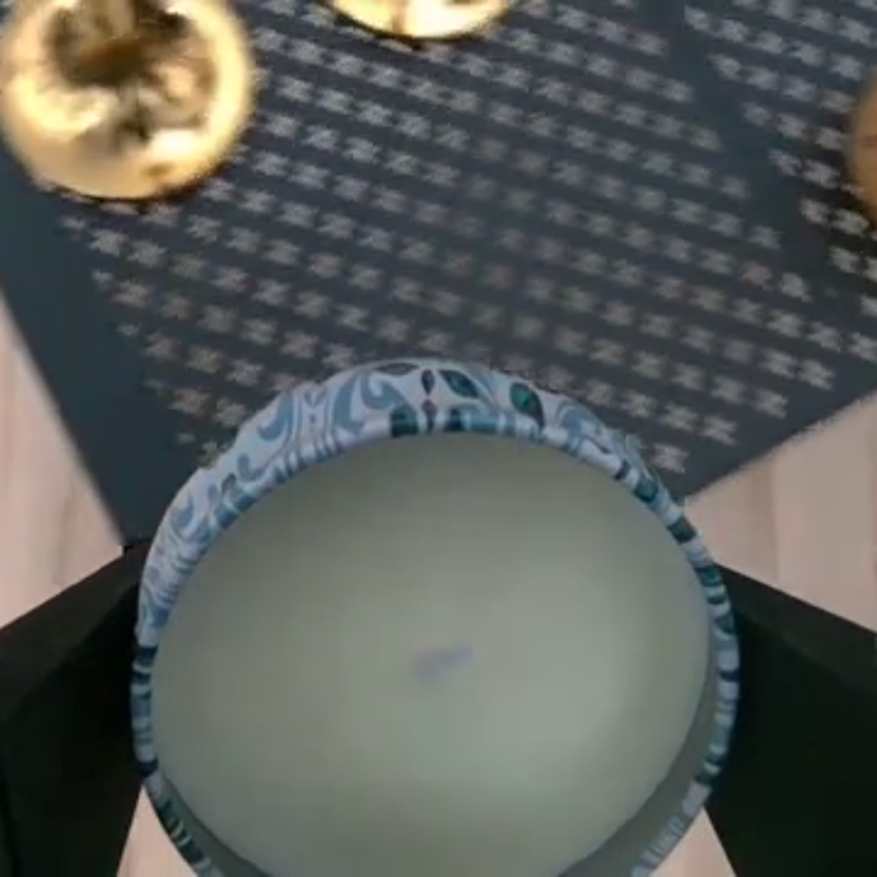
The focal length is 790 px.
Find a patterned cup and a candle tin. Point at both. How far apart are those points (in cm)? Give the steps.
Patterned cup: pixel (439, 658), depth ~ 8.2 cm
Candle tin: pixel (434, 410), depth ~ 7.0 cm
Offset across the image ~ 2.5 cm
Depth offset = 8.2 - 7.0 = 1.2 cm
Total distance = sqrt(offset across the image**2 + depth offset**2) = sqrt(2.5**2 + 1.2**2) = 2.8 cm
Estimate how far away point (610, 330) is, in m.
0.212
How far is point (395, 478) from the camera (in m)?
0.076
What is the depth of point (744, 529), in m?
0.348
